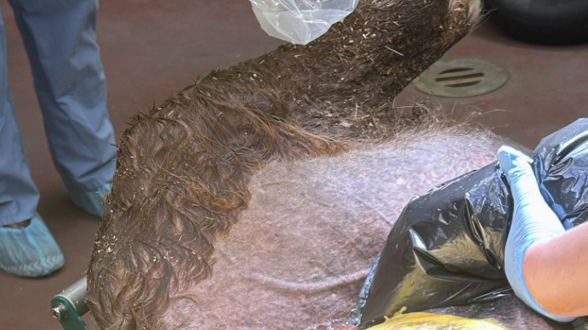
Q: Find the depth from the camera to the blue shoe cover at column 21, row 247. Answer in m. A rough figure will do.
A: 3.0 m
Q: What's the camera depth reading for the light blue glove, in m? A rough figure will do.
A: 1.6 m
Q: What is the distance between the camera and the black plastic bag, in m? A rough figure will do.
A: 1.7 m
